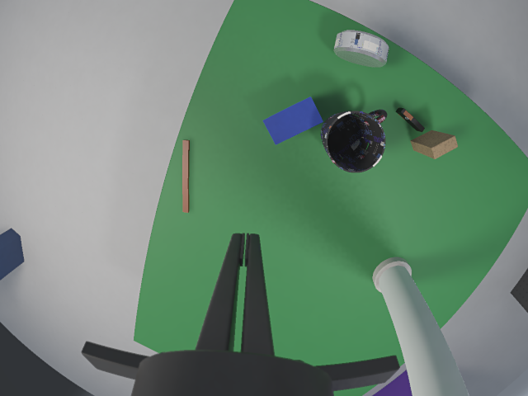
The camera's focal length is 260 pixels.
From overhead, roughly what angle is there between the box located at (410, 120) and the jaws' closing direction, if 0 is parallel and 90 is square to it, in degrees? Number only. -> 31
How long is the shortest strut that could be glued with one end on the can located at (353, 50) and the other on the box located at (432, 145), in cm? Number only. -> 15
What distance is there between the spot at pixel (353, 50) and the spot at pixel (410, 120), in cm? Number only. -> 16
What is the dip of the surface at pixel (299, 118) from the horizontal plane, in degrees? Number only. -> 0
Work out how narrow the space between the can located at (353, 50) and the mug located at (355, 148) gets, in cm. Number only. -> 7
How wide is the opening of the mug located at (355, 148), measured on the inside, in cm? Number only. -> 8
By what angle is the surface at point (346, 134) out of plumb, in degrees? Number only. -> 90
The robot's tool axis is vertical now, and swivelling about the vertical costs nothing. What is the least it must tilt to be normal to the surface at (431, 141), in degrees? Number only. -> 90
